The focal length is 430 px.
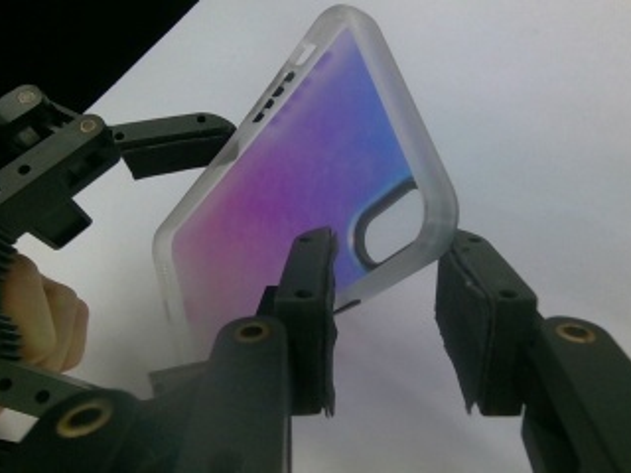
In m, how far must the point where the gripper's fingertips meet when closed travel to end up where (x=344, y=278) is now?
0.01

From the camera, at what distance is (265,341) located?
2.66 inches

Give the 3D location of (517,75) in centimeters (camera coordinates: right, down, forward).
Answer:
(12.1, -9.6, 24.6)

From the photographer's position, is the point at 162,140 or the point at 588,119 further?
the point at 588,119

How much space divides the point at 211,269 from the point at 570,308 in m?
0.15

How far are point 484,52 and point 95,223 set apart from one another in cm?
31.1

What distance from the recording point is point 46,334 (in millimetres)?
163

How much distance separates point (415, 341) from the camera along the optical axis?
0.20 metres

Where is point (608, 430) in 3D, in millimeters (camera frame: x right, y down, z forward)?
(34, 23, 48)

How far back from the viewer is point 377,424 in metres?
0.19

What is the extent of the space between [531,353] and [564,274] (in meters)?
0.14

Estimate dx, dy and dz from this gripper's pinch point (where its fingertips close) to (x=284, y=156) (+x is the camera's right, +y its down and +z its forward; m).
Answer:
(-0.028, -0.033, 0.036)

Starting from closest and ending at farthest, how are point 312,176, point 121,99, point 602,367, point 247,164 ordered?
1. point 602,367
2. point 312,176
3. point 247,164
4. point 121,99

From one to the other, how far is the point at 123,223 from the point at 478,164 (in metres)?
0.26

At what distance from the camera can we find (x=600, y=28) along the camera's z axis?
0.24 meters

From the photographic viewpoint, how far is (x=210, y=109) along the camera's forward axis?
358mm

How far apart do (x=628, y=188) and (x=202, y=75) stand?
33.6cm

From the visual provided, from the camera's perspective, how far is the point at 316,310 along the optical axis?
0.242ft

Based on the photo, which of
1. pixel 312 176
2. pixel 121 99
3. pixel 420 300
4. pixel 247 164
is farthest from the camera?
pixel 121 99

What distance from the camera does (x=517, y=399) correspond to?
2.90 inches

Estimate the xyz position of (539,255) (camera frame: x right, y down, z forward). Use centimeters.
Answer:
(10.5, 0.9, 19.3)

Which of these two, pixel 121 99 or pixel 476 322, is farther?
pixel 121 99

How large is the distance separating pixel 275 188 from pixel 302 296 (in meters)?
0.08

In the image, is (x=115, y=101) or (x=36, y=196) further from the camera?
(x=115, y=101)

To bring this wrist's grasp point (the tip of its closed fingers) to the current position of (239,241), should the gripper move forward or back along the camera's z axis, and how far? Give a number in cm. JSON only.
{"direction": "forward", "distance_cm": 5.7}

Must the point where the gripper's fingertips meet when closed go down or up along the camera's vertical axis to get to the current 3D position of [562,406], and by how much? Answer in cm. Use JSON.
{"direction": "down", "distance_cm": 1.7}

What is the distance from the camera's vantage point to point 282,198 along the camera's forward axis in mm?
148
